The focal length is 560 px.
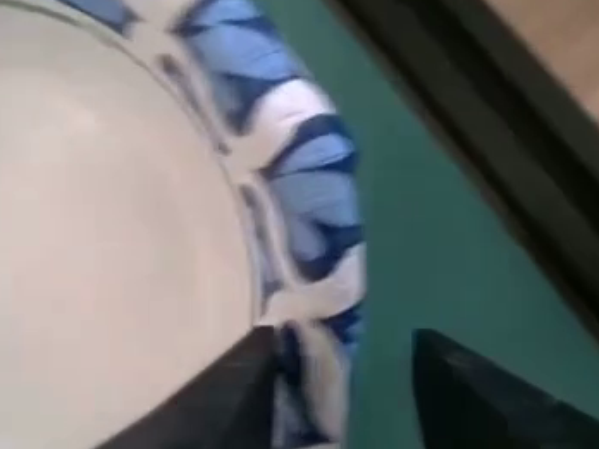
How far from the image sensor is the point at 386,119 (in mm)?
132

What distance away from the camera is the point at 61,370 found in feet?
0.49

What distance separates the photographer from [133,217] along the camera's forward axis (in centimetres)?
14.4

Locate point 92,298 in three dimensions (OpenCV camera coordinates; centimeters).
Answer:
(-5.6, 2.0, 14.8)

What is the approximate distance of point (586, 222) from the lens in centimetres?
11.3

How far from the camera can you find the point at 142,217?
143mm

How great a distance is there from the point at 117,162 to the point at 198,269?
0.115 ft

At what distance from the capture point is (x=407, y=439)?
0.13m

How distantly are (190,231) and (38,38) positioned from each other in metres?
0.06

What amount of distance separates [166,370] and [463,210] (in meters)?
0.08

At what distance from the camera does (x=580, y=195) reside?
11.3 cm

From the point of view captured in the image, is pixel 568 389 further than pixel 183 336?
No

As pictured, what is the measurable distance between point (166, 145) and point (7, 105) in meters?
0.05

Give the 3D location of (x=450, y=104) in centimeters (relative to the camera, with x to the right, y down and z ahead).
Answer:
(3.3, -2.6, 12.4)

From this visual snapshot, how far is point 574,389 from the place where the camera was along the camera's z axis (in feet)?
0.38

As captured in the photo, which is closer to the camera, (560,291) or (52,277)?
(560,291)

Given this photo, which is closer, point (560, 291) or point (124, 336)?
point (560, 291)

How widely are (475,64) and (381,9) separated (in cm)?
2.6

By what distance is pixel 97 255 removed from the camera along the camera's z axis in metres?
0.15

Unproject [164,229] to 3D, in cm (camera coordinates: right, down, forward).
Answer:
(-3.4, 0.1, 14.1)

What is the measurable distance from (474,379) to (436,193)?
5.7 centimetres
